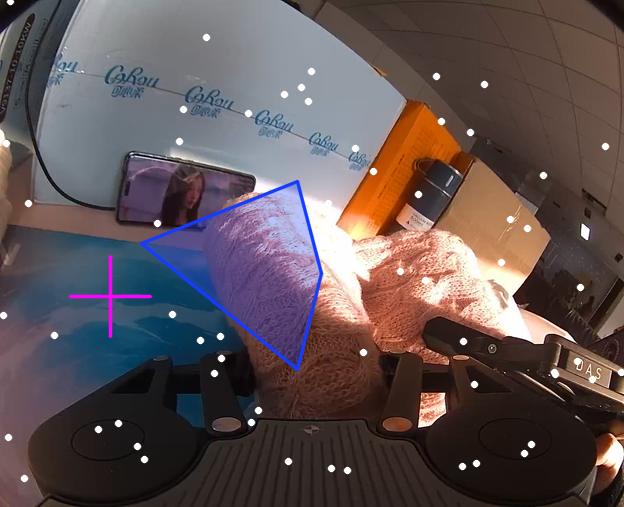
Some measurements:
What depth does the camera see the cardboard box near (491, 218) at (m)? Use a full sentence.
The distance between the lens and the cardboard box near (491, 218) is 0.571 metres.

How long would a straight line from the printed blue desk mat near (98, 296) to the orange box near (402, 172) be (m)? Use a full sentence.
The 3D distance between the printed blue desk mat near (98, 296) and the orange box near (402, 172) comes to 0.485 metres.

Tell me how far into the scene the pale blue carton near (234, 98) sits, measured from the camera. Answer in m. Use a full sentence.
In camera coordinates, the pale blue carton near (234, 98) has a depth of 0.263 metres.

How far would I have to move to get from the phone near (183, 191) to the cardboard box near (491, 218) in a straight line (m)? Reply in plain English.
Straight-line distance, the phone near (183, 191) to the cardboard box near (491, 218): 0.621 metres.

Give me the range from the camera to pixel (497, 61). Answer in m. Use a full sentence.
The camera is separated from pixel (497, 61) by 2.054 metres.

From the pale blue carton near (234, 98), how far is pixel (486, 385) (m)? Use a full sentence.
In the real scene, the pale blue carton near (234, 98) and pixel (486, 385) are separated by 0.320 metres, point to point.

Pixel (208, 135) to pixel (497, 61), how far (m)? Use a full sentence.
Going straight from pixel (208, 135) to pixel (497, 61) covers 3.466 metres.

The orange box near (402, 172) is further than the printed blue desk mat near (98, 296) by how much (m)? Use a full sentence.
The depth offset of the orange box near (402, 172) relative to the printed blue desk mat near (98, 296) is 0.314 metres.

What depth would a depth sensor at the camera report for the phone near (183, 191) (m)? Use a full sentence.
The distance between the lens and the phone near (183, 191) is 0.284 metres.

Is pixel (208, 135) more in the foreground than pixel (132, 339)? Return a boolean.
False

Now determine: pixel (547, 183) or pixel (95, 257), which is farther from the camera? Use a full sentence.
Of pixel (547, 183) and pixel (95, 257), the one farther from the camera is pixel (547, 183).

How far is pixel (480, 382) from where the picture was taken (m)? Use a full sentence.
The camera is separated from pixel (480, 382) by 0.081 metres.

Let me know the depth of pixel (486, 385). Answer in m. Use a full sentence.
Pixel (486, 385) appears at a camera distance of 0.079 metres.

